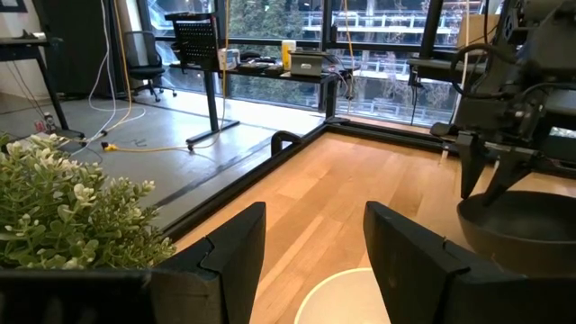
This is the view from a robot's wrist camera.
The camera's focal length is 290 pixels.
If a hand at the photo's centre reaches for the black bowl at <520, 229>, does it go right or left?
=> Right
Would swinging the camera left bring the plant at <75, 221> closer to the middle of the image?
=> Yes
